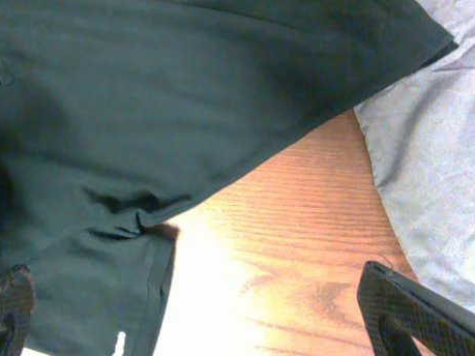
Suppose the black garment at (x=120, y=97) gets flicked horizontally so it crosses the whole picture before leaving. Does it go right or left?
right
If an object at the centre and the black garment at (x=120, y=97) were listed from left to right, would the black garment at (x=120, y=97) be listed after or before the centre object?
before
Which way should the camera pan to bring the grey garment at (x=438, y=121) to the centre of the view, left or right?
right
